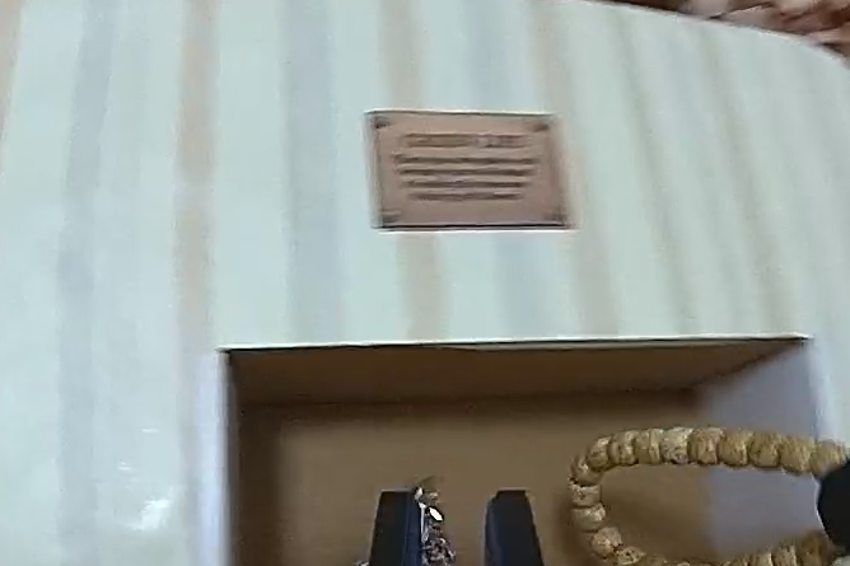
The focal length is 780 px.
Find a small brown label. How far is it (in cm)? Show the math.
Pixel: (445, 167)
Endpoints: (374, 169), (561, 169)
Size in pixels = 561 - 374 = 187 px
Physical size ~ 7.4 cm
Depth = focal length * physical size / size in pixels = 780 * 7.4 / 187 = 30.9 cm
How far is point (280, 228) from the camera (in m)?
0.27
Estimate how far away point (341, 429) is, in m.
0.25
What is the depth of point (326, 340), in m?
0.26
